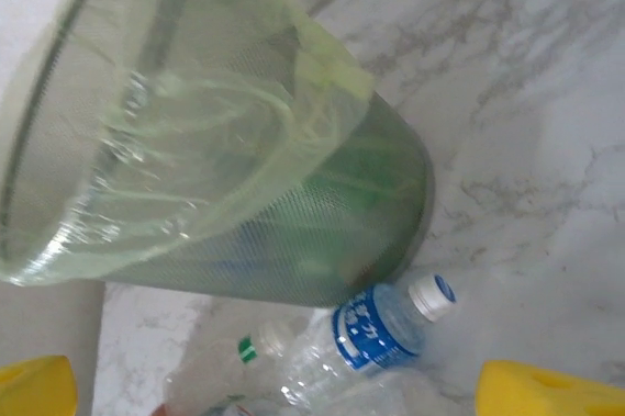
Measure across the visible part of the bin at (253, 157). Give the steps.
Actual size ~ 36.4 cm
Edge pixels: (2, 107), (416, 137)
Apparent size = sqrt((416 - 2)**2 + (137 - 107)**2) = 415 px
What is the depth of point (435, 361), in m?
0.34
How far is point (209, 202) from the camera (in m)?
0.22
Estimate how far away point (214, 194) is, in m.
0.22
